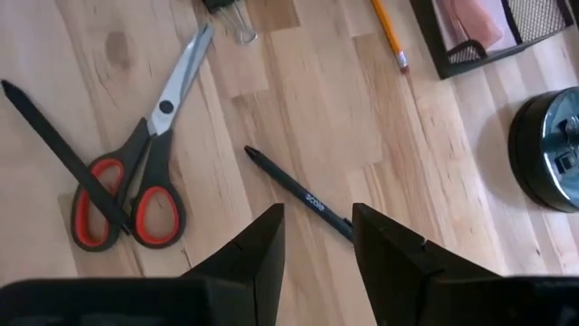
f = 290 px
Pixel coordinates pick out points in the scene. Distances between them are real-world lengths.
Query: The point at column 267, row 259 to the point at column 217, row 264, how far?
Result: about 1.1 centimetres
Query: What is the depth value of the point at column 176, row 125?
Result: about 23.4 centimetres
Query: How far is the point at column 300, row 163 located from the point at column 176, row 125?
Result: about 10.6 centimetres
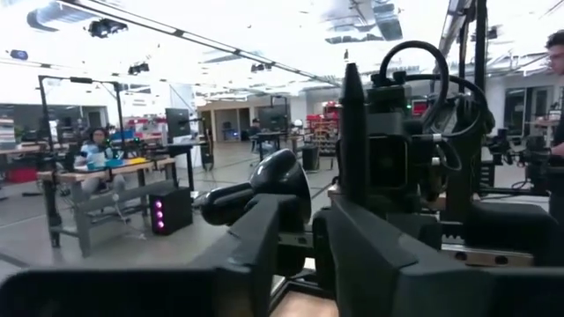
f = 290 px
Query: The point at column 512, row 20 to the point at column 245, row 121, how far?
Result: about 511.0 centimetres
Query: What is the depth value of the point at column 193, row 121?
Result: about 467.5 centimetres
Query: How far is the point at column 193, row 121 located from the point at column 121, row 143?
Result: about 129.9 centimetres
